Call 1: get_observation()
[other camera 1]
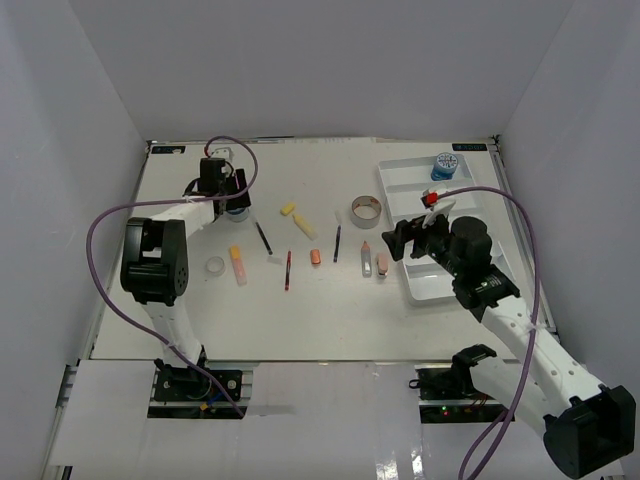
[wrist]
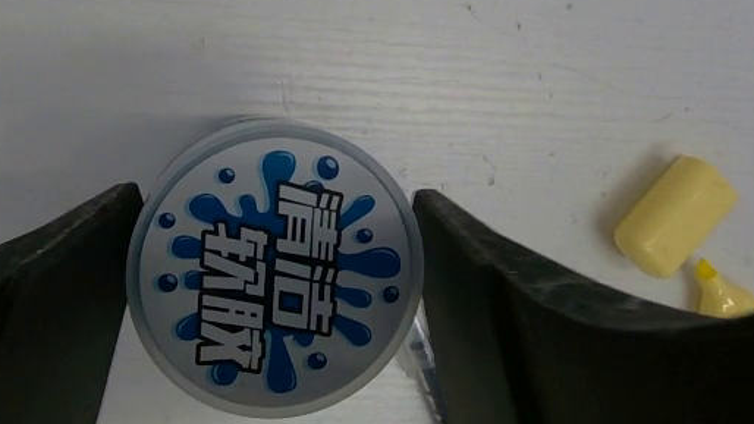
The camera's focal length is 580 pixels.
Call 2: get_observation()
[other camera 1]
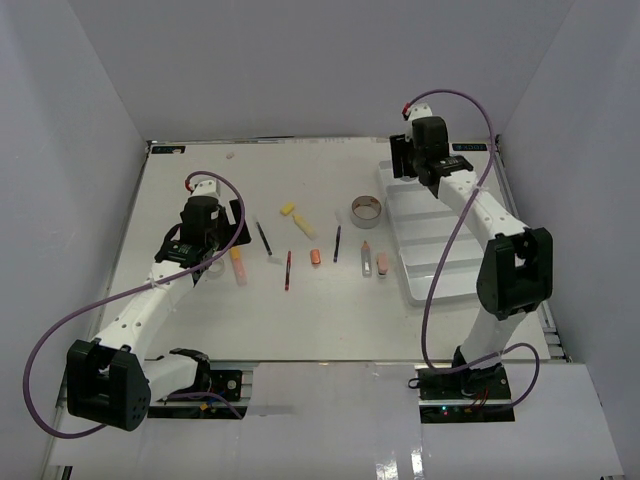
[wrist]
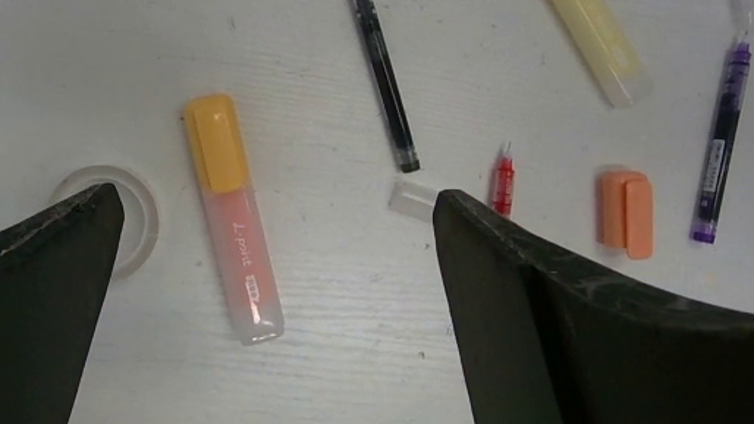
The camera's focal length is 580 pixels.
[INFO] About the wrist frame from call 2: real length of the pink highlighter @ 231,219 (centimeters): 12
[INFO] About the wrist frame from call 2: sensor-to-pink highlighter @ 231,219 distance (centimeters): 27
